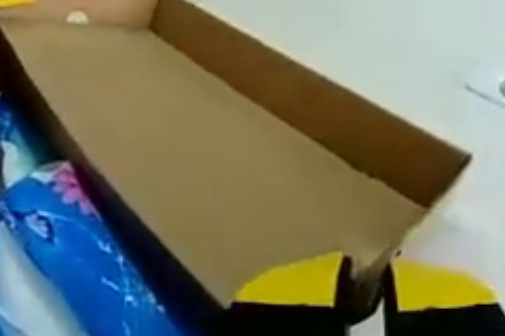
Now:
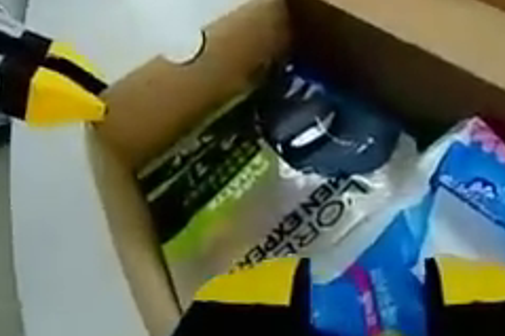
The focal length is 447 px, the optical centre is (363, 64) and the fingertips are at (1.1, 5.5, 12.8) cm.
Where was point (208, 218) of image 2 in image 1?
out of view
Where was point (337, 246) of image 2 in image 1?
out of view
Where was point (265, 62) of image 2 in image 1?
out of view
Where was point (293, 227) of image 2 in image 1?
out of view
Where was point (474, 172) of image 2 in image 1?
[36, 206]
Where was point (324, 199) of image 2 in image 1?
out of view
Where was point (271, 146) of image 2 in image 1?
out of view
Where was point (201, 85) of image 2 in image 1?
out of view
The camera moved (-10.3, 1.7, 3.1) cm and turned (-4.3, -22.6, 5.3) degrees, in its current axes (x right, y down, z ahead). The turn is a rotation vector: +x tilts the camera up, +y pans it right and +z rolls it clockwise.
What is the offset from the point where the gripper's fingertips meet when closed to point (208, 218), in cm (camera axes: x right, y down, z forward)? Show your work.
In image 1: out of view, so can't triangulate
Depth ~ 19.5 cm
Right of the camera ~ -7.4 cm
Down from the camera ~ 7.4 cm
Offset = (right, down, depth) - fingertips = (-7.4, 7.4, 19.5) - (1.1, 5.5, 12.8) = (-8.5, 1.9, 6.7) cm
Between the fingers? no
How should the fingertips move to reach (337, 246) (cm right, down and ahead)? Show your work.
In image 1: out of view, so can't triangulate
Depth ~ 14.8 cm
Right of the camera ~ -0.9 cm
Down from the camera ~ 6.4 cm
Offset = (right, down, depth) - fingertips = (-0.9, 6.4, 14.8) - (1.1, 5.5, 12.8) = (-2.0, 0.9, 2.0) cm
Between the fingers? no
